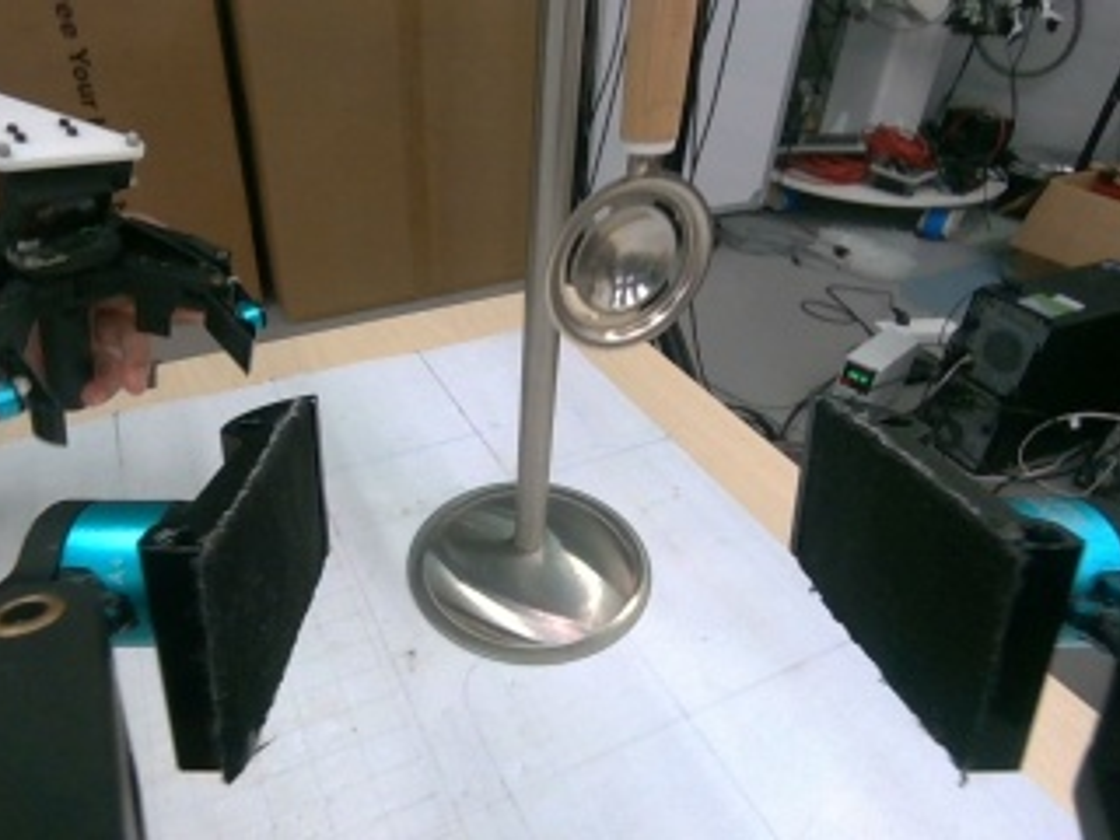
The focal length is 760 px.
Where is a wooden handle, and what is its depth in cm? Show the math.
Position in the image: (670, 36)
Opposite edges: (627, 73), (682, 79)
Span in the image = sqrt((682 - 627)^2 + (79 - 73)^2) = 55 px
Real span ≈ 1.8 cm
Depth = focal length * real span / span in the image = 760 * 1.8 / 55 = 24.9 cm
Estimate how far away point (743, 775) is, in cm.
36.1
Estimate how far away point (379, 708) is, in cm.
38.8
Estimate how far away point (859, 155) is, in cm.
263.4
